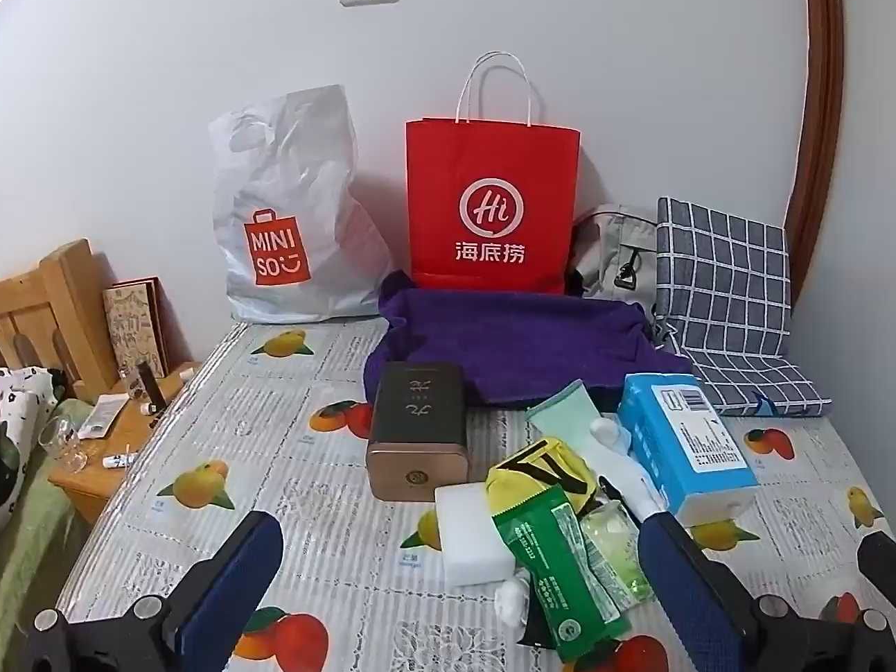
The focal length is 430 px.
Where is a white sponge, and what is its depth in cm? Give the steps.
Location: (474, 552)
Opposite edges: (440, 538), (497, 530)
Size in pixels = √((497 - 440)² + (538 - 530)²) = 58 px
Physical size ≈ 4.2 cm
Distance from the camera = focal length · physical size / size in pixels = 430 · 4.2 / 58 = 31.1 cm
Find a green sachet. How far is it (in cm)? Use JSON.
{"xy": [539, 530], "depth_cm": 28.2}
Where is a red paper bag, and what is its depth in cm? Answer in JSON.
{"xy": [489, 188], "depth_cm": 51.6}
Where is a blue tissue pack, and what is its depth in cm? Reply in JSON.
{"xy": [685, 449], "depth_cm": 33.6}
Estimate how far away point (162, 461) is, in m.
0.367
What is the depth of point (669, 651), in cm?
24.8
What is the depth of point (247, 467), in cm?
37.6
